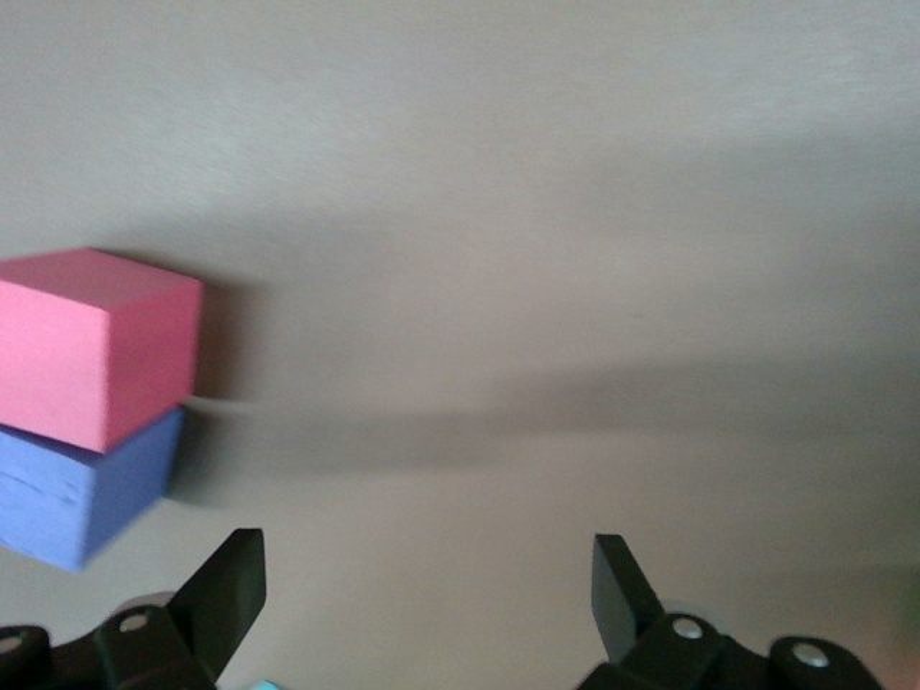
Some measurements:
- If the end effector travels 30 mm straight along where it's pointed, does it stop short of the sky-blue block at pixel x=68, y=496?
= Yes
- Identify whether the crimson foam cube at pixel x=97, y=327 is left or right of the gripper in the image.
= left
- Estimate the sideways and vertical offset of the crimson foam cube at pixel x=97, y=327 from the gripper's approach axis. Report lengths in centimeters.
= left 12.3, then up 6.8
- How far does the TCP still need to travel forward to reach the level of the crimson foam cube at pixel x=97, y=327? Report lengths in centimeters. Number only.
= 4.2
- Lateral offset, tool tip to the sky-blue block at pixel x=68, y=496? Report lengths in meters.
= left 0.152
